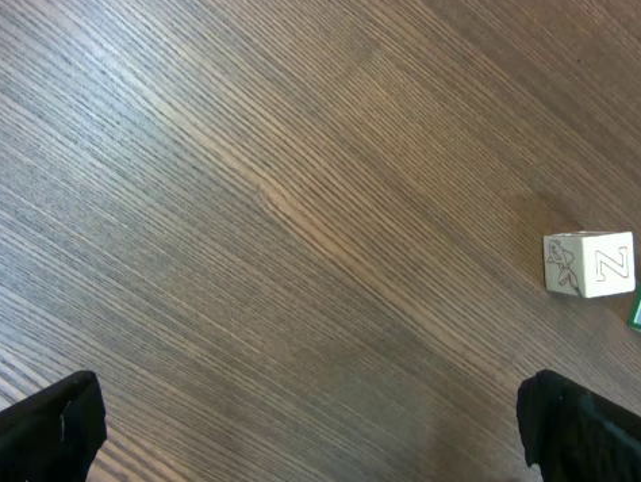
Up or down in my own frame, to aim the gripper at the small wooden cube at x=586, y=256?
down
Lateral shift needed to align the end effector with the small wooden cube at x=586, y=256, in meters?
right: 0.129
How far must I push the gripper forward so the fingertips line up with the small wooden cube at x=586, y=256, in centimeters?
11.6
